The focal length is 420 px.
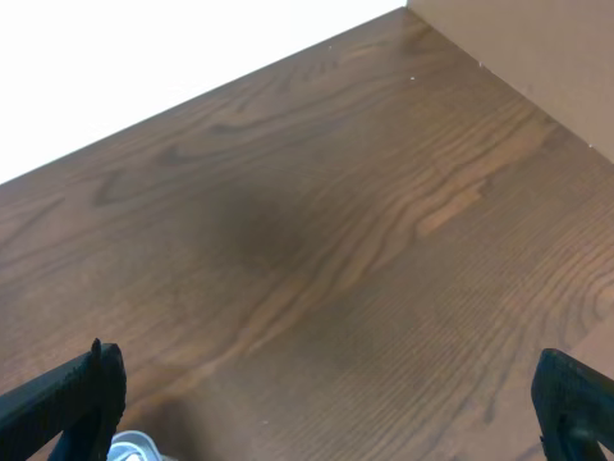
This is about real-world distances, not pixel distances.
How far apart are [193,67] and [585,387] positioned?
0.582 metres

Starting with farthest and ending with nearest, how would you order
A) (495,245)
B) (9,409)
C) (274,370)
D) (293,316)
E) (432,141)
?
1. (432,141)
2. (495,245)
3. (293,316)
4. (274,370)
5. (9,409)

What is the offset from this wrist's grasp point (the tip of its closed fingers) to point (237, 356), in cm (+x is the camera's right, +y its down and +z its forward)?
(-7.2, 8.8, 31.2)

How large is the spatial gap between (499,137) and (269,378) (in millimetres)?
423

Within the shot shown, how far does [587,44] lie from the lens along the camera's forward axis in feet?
1.551

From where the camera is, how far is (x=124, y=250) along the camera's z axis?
0.470m

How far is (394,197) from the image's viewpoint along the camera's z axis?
0.498m

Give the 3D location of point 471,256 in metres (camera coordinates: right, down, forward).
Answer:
(0.184, 0.029, 0.455)

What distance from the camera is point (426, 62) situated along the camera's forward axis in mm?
625

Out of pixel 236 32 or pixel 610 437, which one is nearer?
pixel 610 437

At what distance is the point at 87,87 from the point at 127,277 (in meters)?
0.233

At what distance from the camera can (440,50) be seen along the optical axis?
2.097 feet

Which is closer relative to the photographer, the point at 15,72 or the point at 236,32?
the point at 15,72

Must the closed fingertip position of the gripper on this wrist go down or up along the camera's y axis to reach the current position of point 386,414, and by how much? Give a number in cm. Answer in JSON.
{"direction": "down", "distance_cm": 13.4}

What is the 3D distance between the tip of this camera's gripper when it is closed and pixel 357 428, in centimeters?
31.4

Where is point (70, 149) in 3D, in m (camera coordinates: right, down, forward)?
(-0.301, -0.104, 0.544)

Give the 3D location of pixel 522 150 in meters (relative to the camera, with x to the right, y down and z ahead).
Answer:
(0.286, -0.106, 0.533)

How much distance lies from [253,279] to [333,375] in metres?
0.129

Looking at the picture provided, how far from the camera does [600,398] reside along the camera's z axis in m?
0.070

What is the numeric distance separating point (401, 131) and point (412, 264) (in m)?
0.199

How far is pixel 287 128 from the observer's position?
56.0 cm

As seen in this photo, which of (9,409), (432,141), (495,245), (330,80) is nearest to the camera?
(9,409)

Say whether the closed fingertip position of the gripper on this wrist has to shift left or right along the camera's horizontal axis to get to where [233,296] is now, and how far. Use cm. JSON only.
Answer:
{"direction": "left", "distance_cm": 8.1}

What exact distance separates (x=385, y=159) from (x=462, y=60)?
24.0 centimetres

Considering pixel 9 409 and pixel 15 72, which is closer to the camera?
pixel 9 409

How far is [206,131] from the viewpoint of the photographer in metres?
0.559

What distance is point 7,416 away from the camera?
0.214 feet
